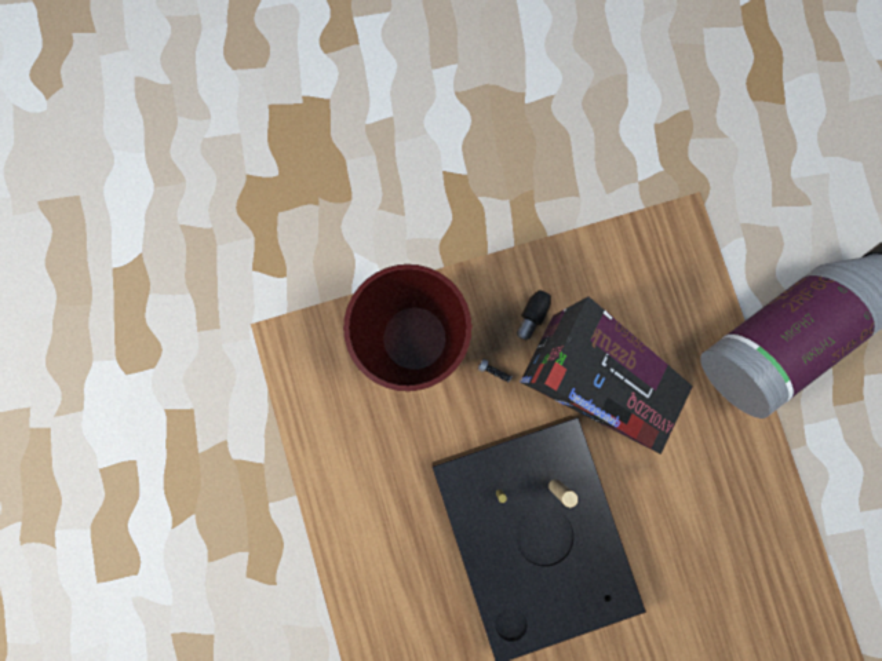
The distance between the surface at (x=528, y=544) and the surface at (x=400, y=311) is 0.176 m.
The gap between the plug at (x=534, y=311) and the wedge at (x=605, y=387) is 0.005 m.
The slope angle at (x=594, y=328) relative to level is 39°.
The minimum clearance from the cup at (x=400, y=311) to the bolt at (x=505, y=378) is 0.023 m.
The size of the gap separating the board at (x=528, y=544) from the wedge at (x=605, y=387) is 0.004 m.
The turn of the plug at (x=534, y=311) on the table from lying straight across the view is 63°.
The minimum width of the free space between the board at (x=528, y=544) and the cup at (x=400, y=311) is 0.058 m.
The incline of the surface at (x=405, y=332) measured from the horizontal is 0°.
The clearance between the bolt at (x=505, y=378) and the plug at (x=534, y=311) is 0.025 m.
